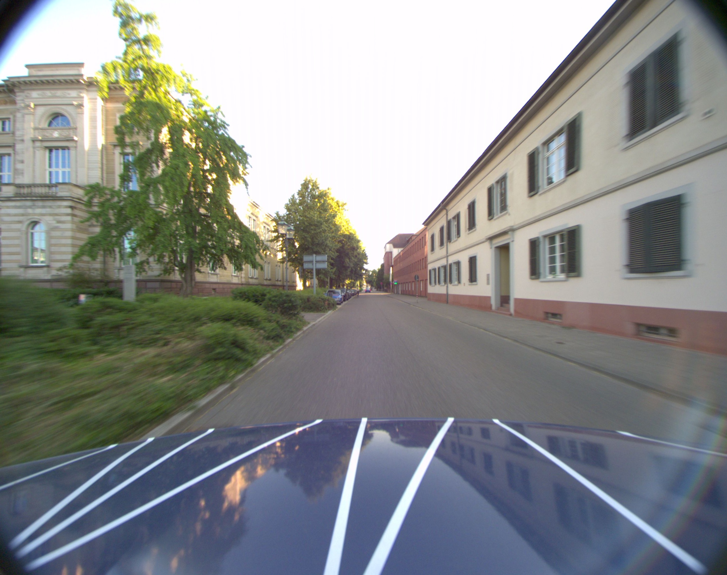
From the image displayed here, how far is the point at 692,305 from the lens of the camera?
5270 mm

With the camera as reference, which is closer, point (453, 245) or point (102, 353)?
point (102, 353)

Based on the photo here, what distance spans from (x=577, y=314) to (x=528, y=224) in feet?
13.4

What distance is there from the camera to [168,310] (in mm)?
6975

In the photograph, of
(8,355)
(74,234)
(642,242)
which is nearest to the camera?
(8,355)

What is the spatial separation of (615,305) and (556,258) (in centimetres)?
291

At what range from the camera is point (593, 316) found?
7.51 metres

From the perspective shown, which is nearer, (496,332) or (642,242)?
(642,242)

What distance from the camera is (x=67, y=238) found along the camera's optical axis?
19.3 m

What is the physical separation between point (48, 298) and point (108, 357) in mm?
1551

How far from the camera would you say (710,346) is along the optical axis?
16.4ft

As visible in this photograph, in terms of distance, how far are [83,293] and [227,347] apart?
19.5 meters

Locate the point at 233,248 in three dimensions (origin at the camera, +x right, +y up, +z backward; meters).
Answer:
(-9.48, 3.04, -18.37)

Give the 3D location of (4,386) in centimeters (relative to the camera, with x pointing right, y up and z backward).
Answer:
(-478, -127, -338)

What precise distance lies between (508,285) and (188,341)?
13.8 meters

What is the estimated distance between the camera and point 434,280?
26.1 m

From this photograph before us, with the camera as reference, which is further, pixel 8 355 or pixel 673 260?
pixel 673 260

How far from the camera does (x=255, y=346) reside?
600 centimetres

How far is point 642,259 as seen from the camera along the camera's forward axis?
6.06m

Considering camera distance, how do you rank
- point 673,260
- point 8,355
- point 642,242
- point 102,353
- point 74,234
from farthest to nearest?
1. point 74,234
2. point 642,242
3. point 673,260
4. point 102,353
5. point 8,355

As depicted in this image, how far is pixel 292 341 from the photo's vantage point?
25.3ft

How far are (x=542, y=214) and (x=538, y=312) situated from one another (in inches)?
145

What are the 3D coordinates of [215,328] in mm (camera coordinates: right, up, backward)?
(-3736, -942, -6391)
